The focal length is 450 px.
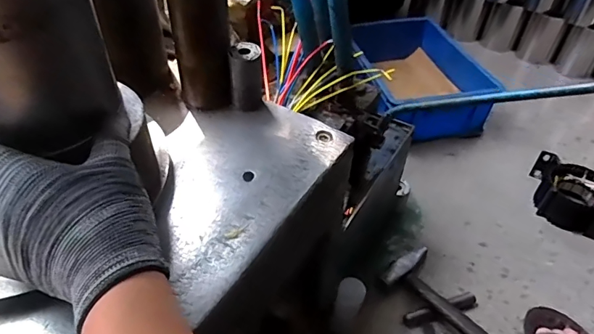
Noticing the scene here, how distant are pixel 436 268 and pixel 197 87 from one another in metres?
0.626

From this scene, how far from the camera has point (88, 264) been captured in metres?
0.259

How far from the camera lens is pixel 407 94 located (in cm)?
143.9

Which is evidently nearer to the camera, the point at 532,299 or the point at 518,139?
the point at 532,299

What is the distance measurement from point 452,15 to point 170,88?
132.3 cm

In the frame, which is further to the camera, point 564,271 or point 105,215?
point 564,271

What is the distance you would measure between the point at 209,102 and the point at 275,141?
99 millimetres

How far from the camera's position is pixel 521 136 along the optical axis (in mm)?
1219

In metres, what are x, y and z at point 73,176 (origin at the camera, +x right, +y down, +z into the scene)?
(-0.146, 0.006, 0.284)

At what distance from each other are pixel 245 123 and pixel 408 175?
2.140 feet

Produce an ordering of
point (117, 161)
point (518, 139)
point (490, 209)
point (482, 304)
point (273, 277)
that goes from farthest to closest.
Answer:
point (518, 139)
point (490, 209)
point (482, 304)
point (273, 277)
point (117, 161)

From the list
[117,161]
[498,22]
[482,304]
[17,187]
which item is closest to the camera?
[17,187]

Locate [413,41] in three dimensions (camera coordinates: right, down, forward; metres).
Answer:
(0.372, -0.401, 1.450)

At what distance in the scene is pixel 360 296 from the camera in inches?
28.55

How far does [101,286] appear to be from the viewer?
0.248 m

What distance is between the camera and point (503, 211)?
103.3 cm

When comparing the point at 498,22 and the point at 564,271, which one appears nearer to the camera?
the point at 564,271

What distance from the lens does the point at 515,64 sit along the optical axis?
1491 mm

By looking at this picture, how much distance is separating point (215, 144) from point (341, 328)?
0.457m

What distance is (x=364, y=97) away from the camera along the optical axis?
2.331ft

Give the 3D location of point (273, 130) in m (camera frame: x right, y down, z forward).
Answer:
(-0.028, -0.042, 0.511)

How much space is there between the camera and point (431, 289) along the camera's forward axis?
855 millimetres

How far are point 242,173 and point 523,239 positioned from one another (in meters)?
0.756
